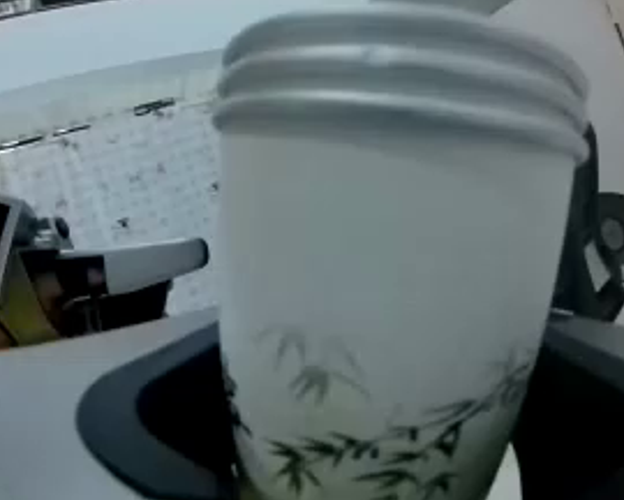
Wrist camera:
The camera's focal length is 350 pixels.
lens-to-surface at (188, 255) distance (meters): 0.26
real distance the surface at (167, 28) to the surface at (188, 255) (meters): 2.42
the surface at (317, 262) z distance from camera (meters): 0.06
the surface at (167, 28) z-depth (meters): 2.00
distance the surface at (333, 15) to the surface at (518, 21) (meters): 1.91
